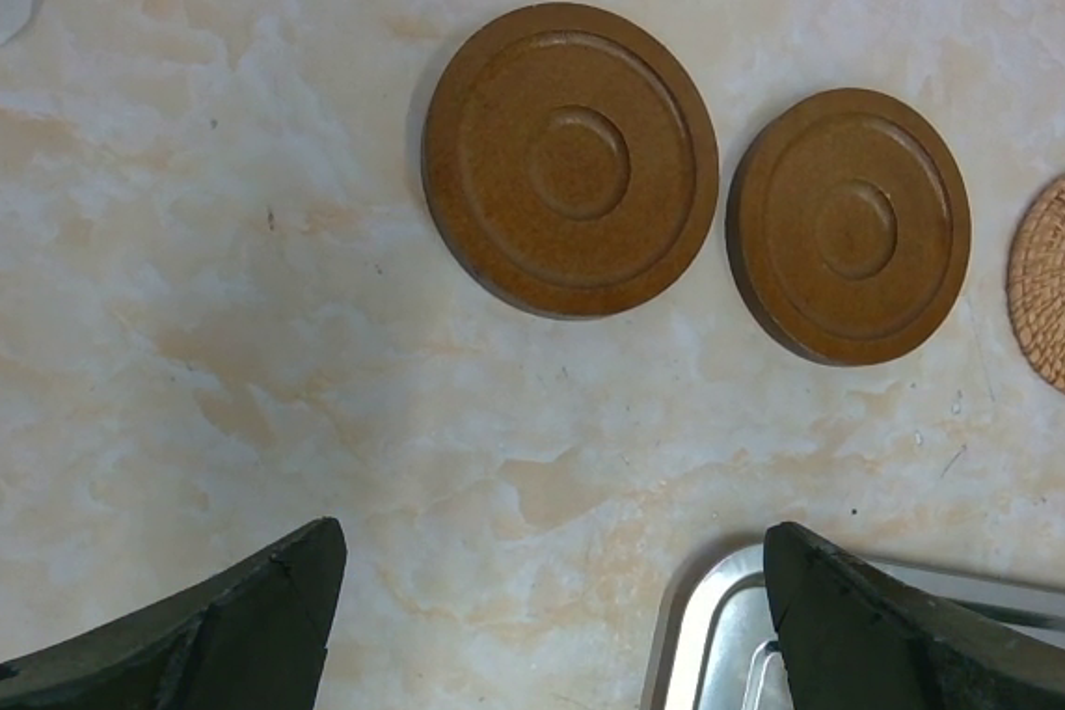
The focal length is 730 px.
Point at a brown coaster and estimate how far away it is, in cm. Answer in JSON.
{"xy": [570, 150], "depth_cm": 26.0}
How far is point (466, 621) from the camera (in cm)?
26.7
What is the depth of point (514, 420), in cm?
26.8
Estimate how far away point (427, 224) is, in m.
0.26
